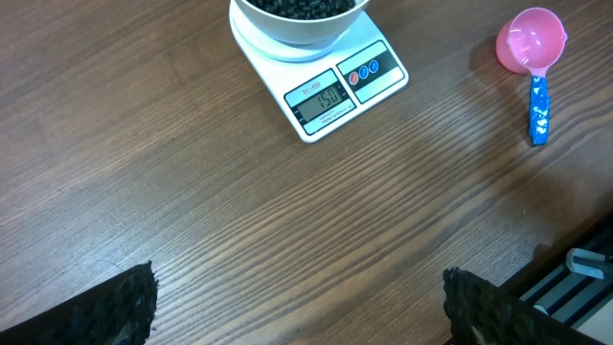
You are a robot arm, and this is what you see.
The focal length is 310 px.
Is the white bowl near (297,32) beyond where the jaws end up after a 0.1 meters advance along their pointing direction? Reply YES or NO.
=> YES.
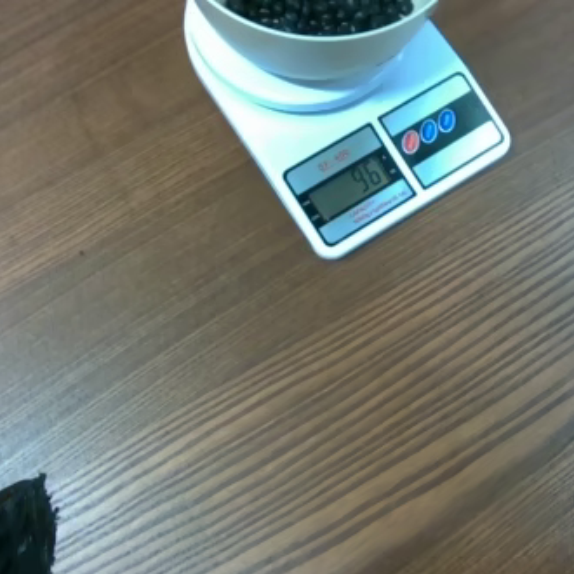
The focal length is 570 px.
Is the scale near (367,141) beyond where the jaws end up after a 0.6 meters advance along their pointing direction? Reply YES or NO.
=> NO.
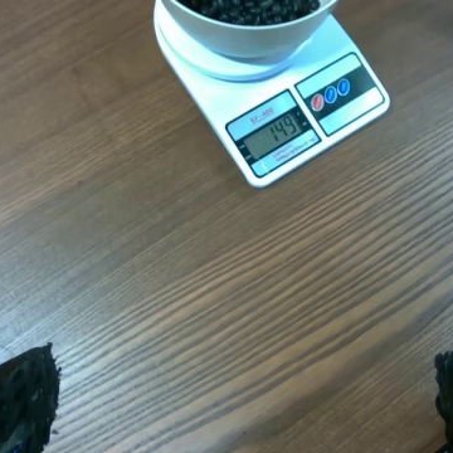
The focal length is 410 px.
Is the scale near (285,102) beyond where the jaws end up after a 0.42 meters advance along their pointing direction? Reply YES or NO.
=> NO.
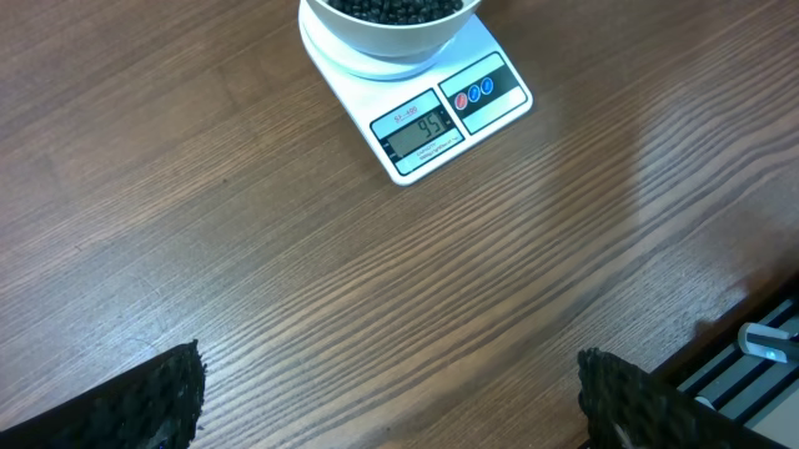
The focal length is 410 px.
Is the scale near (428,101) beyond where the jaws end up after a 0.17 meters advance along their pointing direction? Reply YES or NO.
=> YES.
